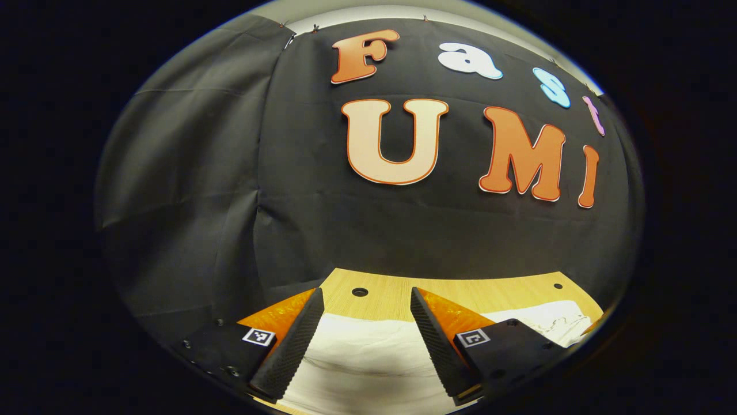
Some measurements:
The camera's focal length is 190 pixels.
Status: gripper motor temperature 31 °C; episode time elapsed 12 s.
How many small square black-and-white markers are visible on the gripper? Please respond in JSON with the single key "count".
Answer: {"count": 2}
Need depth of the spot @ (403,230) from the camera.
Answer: The distance between the camera and the spot @ (403,230) comes out to 64.8 centimeters.
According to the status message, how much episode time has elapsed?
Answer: The elapsed episode time is 12 s.
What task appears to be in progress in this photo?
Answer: The gripper appears to be positioned to handle the white cloth-like material on the table, although the exact task is not clear.
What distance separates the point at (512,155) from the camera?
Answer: The range from the camera to the point at (512,155) is 46.2 centimeters.
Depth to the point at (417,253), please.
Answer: The point at (417,253) sits 65.5 centimeters from the camera.
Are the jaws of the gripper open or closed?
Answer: The jaws of the gripper are open.
